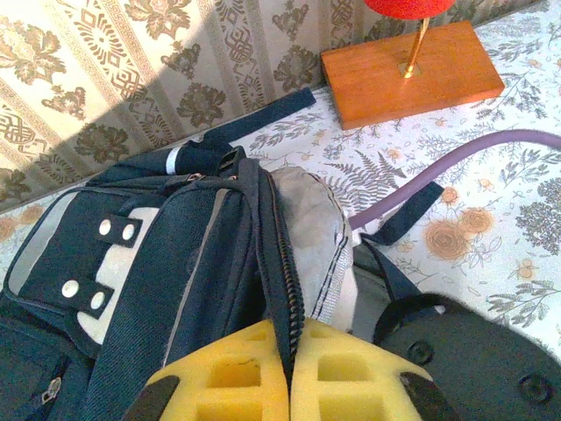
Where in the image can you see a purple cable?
[450, 157]

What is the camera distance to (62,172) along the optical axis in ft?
1.51

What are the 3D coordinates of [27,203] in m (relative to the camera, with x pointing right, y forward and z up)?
(-0.343, 0.452, 0.010)

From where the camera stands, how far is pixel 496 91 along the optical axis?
17.10 inches

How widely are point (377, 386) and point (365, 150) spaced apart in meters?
0.39

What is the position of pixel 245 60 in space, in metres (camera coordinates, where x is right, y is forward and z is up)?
(-0.049, 0.438, 0.193)

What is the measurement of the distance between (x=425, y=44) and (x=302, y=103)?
184 millimetres

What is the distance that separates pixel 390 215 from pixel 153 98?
0.32 metres

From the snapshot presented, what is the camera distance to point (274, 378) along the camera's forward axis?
0.06 metres

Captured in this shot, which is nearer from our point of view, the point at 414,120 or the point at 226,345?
the point at 226,345

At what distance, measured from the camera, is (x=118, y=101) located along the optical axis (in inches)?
16.27

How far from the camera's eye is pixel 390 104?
0.43 m

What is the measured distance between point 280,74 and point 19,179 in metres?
0.37

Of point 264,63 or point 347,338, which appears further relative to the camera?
point 264,63

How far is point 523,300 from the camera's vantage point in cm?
32.1

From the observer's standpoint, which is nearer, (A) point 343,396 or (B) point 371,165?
(A) point 343,396

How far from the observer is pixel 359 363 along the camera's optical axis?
0.230 feet

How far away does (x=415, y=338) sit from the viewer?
104 millimetres
